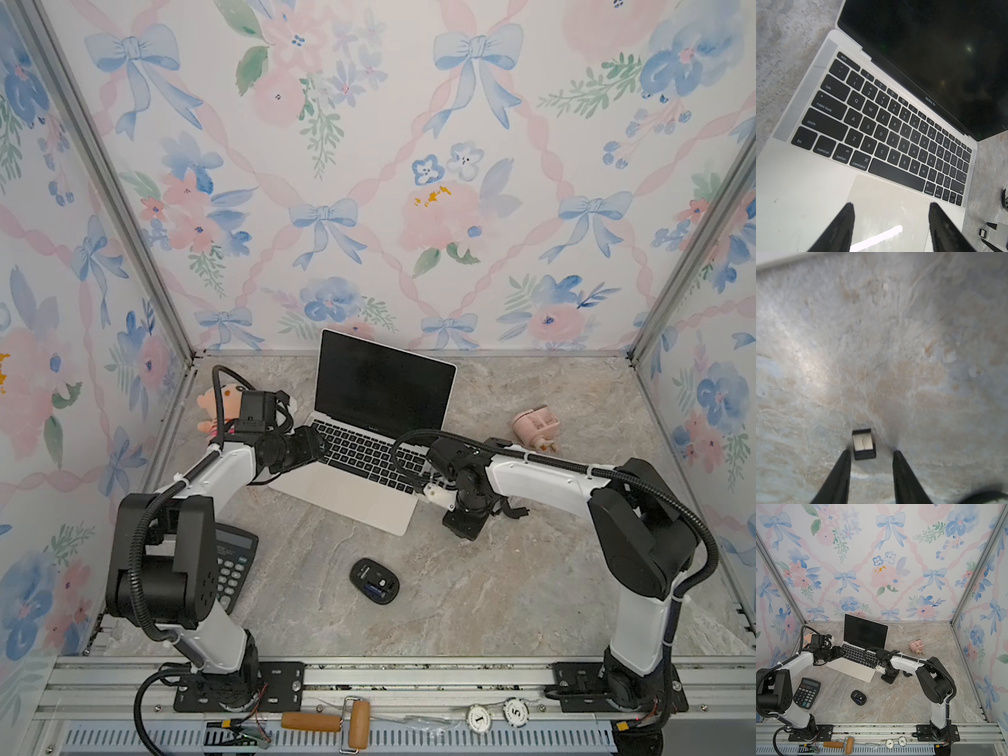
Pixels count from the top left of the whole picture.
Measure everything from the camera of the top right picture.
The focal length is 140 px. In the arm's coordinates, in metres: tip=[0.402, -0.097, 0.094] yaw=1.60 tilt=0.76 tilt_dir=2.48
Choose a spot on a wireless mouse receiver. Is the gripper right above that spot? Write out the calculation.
Wireless mouse receiver: at (982, 233)
Where the gripper would land: (859, 182)
Gap right in the image ≈ 0.260 m
Gap up in the image ≈ -0.134 m
Image right, in the arm's axes = (cos(yaw), sin(yaw)) = (cos(1.60), sin(1.60)) = (-0.029, 1.000)
Image up, in the arm's axes = (-sin(yaw), cos(yaw)) = (-1.000, -0.029)
Move = gap right * image right + gap up * image up = 0.260 * (-0.029, 1.000) + (-0.134) * (-1.000, -0.029) = (0.126, 0.264) m
Goal = tip + move = (0.402, -0.097) + (0.126, 0.264) = (0.528, 0.167) m
Length of the move = sqrt(0.126^2 + 0.264^2) = 0.293 m
Lined up (within 0.02 m)? 0.293 >= 0.02, so no
